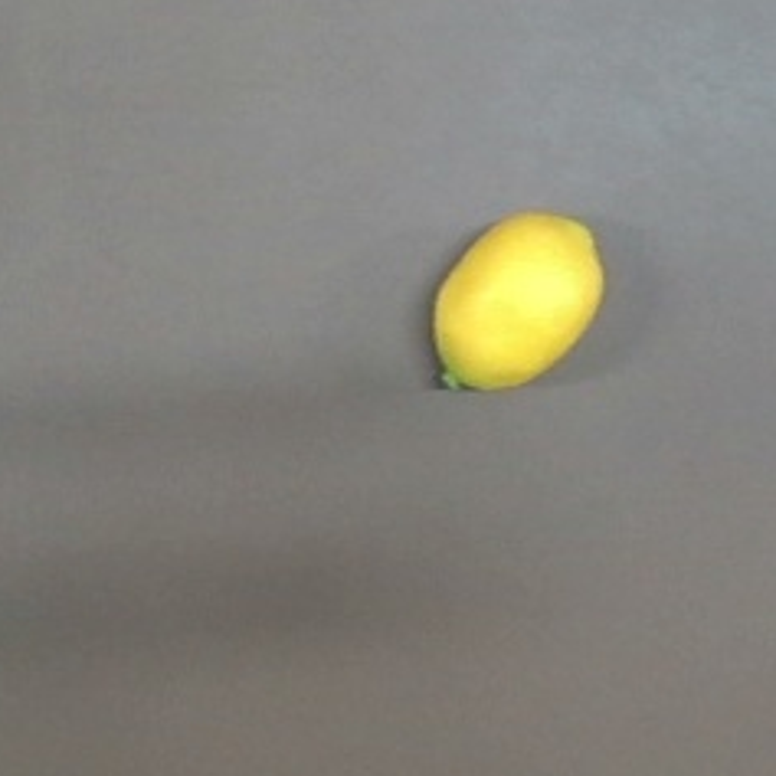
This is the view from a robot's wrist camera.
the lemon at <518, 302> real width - 3 in
